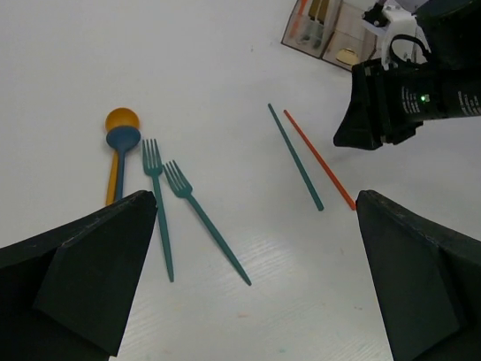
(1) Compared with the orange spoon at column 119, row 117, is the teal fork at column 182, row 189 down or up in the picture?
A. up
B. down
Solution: B
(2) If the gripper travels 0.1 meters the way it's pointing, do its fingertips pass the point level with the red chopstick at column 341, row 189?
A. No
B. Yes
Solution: A
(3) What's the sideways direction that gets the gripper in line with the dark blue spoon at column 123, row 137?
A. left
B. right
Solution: A
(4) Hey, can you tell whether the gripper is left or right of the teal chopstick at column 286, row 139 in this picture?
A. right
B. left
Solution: B
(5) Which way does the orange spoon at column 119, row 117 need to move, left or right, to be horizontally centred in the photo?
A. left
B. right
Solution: B
